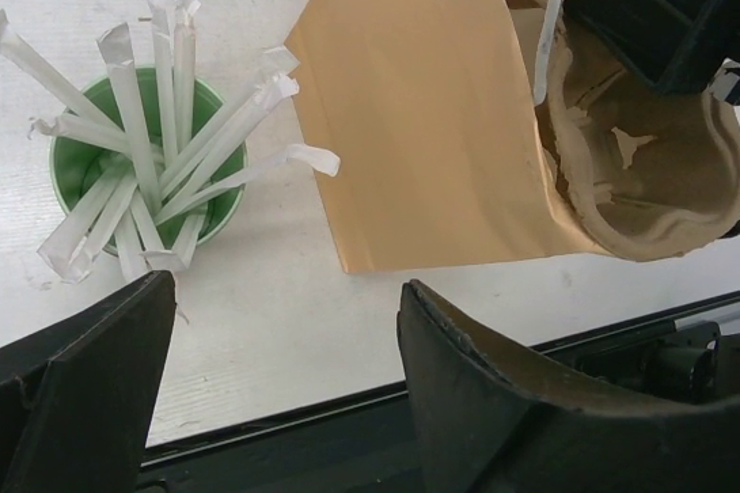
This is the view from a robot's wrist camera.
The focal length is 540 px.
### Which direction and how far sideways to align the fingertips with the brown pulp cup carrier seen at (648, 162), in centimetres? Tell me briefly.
About 18.0cm to the right, I think.

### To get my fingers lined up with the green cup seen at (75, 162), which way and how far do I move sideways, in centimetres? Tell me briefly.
Looks like 12.9cm to the left.

